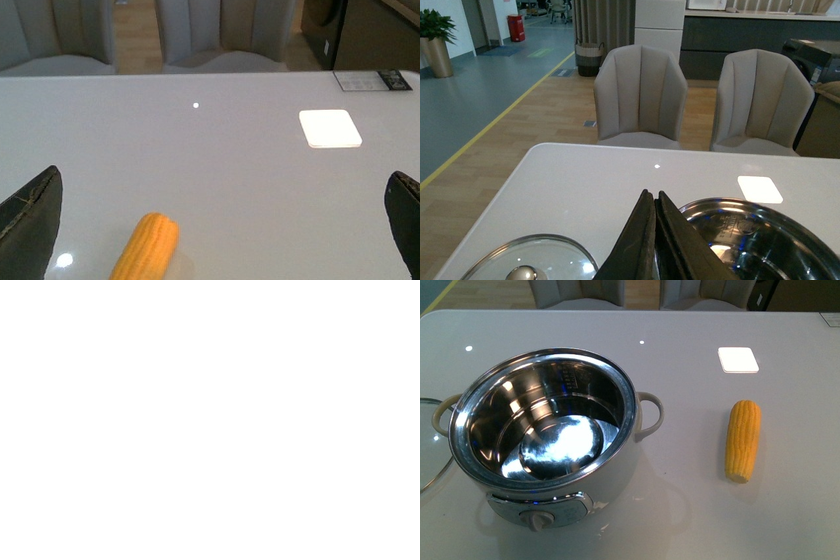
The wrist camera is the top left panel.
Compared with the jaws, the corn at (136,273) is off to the left.
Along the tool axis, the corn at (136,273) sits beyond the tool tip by 17.1 cm.
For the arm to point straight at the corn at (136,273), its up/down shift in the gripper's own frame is 27.8 cm down.
